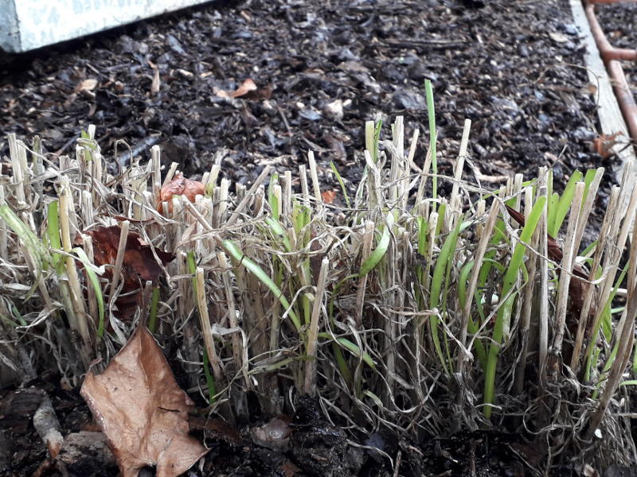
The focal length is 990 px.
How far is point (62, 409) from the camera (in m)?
0.560
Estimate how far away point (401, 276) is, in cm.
52.5
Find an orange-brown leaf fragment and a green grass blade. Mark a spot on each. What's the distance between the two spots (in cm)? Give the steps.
Orange-brown leaf fragment: pixel (130, 265), depth ~ 53.6 cm
Green grass blade: pixel (508, 303), depth ~ 51.4 cm
Gap across the image ~ 20.0 cm
Depth gap = 53.6 - 51.4 = 2.2 cm
Distance = sqrt(gap across the image**2 + depth gap**2) = sqrt(20.0**2 + 2.2**2) = 20.1 cm
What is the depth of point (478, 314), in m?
0.548
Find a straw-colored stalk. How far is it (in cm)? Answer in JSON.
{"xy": [543, 281], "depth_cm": 51.3}
